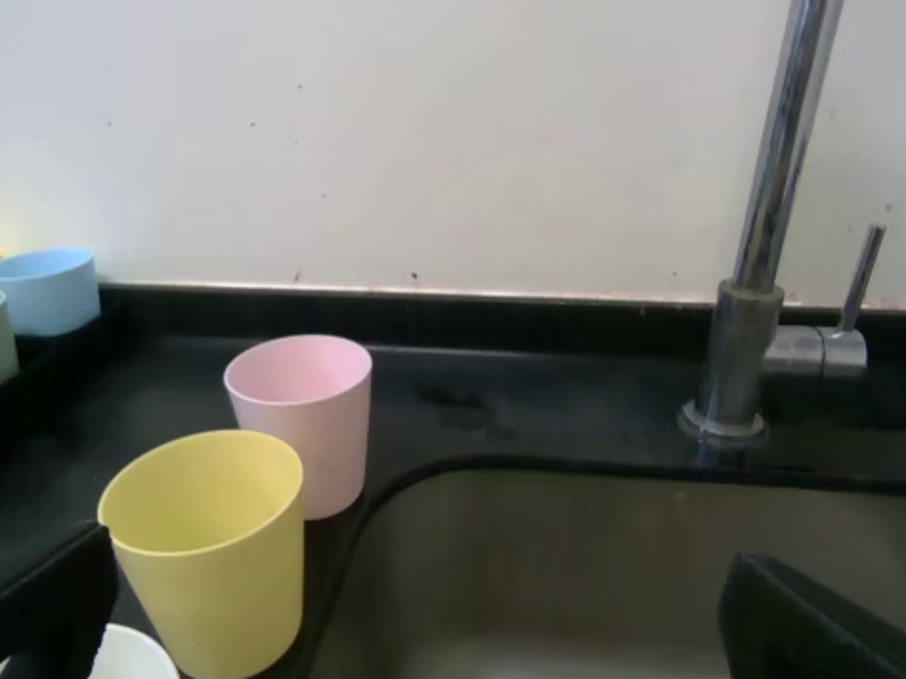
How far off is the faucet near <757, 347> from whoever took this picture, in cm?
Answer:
37.0 cm or so.
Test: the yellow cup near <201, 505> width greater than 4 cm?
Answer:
Yes
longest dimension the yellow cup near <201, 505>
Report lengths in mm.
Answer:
It's 98 mm long.
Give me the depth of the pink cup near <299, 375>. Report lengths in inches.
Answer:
The pink cup near <299, 375> sits about 13.9 in away.
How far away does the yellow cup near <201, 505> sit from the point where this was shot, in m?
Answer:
0.274 m or so.
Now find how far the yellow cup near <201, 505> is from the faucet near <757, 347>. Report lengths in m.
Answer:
Straight line: 0.320 m.
